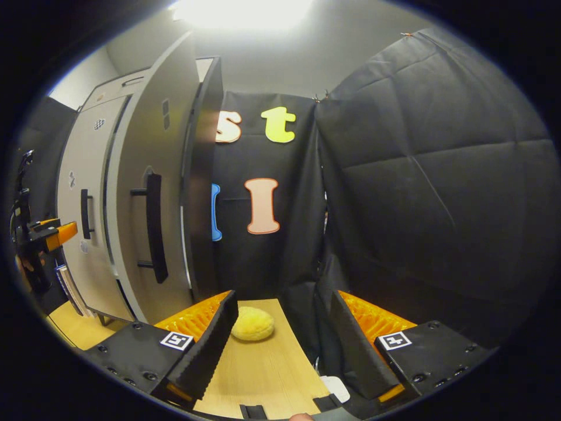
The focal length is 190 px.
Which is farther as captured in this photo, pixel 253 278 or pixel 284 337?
pixel 253 278

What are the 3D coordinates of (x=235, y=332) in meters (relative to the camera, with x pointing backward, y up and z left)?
(-0.143, -0.133, 0.044)

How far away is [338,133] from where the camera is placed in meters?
0.229

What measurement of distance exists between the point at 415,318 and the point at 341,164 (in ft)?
0.734

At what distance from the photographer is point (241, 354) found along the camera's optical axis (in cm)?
12.2

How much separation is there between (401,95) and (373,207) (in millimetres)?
143

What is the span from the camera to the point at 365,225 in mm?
193

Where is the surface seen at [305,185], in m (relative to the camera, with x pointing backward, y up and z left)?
(-0.285, 0.044, -0.039)

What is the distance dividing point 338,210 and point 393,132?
132 millimetres

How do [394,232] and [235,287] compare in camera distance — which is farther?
[235,287]

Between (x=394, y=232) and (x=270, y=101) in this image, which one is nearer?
(x=394, y=232)

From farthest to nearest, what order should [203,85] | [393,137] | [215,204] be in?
[215,204] → [393,137] → [203,85]

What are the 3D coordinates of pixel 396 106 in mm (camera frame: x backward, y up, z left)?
(-134, 120, -115)

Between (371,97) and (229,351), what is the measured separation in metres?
0.339

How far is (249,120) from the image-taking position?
0.903ft

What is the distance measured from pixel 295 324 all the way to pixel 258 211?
0.216 metres

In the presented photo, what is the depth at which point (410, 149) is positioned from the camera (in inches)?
5.12

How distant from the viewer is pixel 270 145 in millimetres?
280

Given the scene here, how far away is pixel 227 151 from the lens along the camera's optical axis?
0.858 ft

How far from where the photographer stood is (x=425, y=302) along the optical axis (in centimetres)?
11.5

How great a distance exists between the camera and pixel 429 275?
0.378ft

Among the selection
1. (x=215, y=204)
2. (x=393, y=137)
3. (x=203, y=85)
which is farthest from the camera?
(x=215, y=204)

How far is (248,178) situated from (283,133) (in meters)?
0.104
